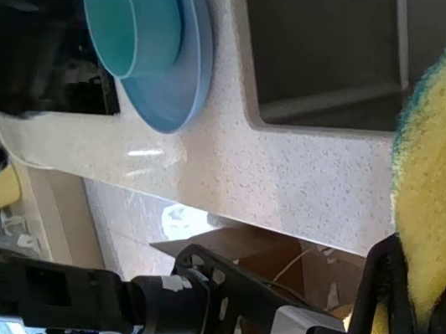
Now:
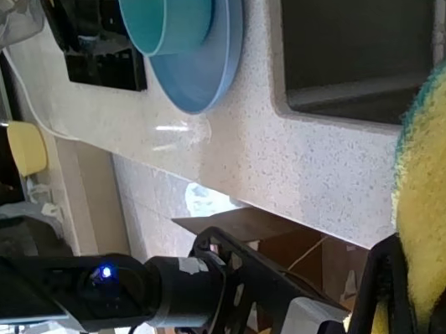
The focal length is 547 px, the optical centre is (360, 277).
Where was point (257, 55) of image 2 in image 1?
[229, 72]
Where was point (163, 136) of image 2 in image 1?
[138, 158]
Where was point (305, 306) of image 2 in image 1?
[291, 314]
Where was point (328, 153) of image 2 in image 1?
[303, 162]
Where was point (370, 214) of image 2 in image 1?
[348, 218]
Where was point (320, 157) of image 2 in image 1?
[296, 167]
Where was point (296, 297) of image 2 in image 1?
[281, 306]
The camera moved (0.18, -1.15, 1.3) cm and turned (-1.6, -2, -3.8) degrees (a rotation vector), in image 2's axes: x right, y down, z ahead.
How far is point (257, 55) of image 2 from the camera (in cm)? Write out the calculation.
Same point in image 1: (229, 72)
Lens distortion: small
With the camera's turn undone = (229, 72) rotated by (1.6, 2, 3.8) degrees = (262, 48)
Disparity in y = 48 - 55 = -7 px, too small to triangulate
Depth by eye ~ 53.4 cm
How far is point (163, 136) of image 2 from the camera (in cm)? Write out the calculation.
Same point in image 1: (138, 158)
Lens distortion: small
With the camera's turn undone = (138, 158) rotated by (1.6, 2, 3.8) degrees = (167, 130)
Disparity in y = 130 - 136 = -6 px, too small to triangulate
Depth by eye ~ 72.4 cm
